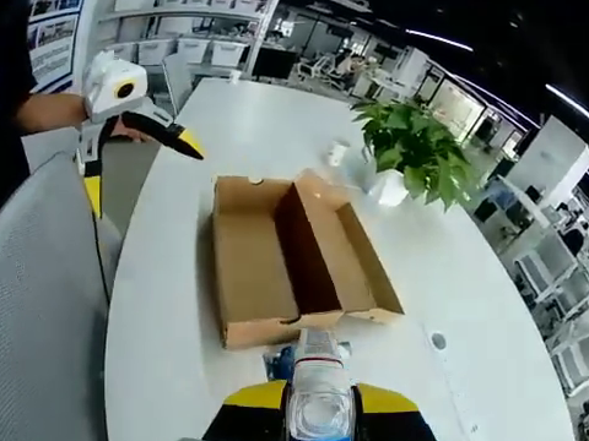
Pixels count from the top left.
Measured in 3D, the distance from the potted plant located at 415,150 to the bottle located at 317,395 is 64.0 cm.
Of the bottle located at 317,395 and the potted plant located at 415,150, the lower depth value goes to the bottle.
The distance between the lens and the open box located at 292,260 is 47.2 cm.
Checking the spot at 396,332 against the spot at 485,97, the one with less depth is the spot at 396,332.
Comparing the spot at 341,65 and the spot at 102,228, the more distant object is the spot at 341,65.
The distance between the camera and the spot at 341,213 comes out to 59.7 cm.
